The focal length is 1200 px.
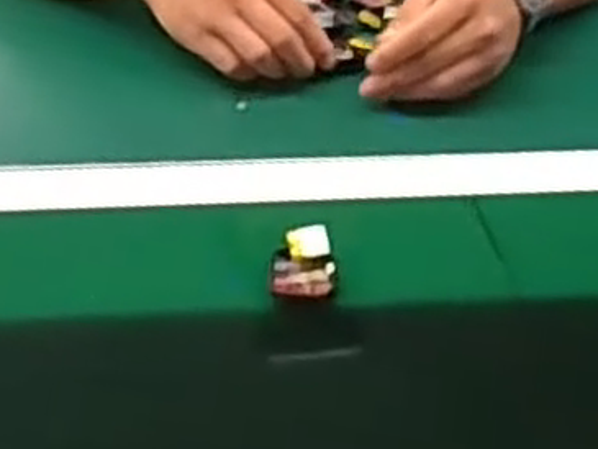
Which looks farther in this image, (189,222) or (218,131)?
(218,131)

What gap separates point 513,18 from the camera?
32.36 inches

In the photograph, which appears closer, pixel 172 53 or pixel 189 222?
pixel 189 222

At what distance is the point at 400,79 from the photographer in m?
0.796

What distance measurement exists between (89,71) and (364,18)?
210 millimetres

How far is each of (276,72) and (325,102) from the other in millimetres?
40

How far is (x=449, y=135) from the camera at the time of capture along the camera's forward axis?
0.804m

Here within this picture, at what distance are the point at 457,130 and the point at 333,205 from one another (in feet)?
0.496

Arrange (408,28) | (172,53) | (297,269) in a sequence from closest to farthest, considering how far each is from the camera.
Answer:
(297,269) → (408,28) → (172,53)

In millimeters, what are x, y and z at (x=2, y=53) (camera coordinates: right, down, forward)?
(-221, -127, 889)

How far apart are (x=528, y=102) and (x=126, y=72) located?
0.952 ft

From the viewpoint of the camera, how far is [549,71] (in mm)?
884

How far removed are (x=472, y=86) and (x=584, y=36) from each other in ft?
0.557

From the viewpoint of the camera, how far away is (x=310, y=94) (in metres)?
0.833

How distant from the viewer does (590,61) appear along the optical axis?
0.898 m

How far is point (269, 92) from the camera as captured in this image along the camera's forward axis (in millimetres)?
834

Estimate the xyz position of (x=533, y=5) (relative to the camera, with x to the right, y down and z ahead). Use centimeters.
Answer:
(16.8, -15.7, 85.8)

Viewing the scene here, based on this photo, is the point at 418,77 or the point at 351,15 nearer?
the point at 418,77

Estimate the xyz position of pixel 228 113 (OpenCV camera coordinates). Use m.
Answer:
(-0.049, -0.076, 0.825)

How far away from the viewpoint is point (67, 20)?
915 millimetres

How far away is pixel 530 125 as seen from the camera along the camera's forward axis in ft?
2.680

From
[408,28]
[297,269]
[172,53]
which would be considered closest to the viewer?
[297,269]

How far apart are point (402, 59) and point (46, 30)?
0.938 feet
